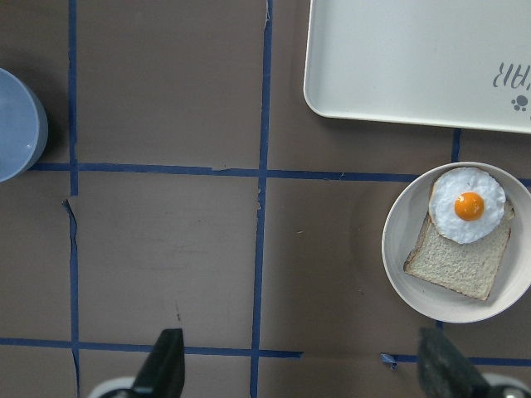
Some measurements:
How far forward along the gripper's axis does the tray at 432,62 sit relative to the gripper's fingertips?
About 33.5 cm along the axis.
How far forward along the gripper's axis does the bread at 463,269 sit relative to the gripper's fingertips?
About 31.2 cm along the axis.
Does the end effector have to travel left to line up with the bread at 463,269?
Nope.
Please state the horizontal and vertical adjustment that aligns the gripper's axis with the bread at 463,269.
Shift 22.7 cm to the right and 6.3 cm down.
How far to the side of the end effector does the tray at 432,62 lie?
18.7 cm to the right, roughly.
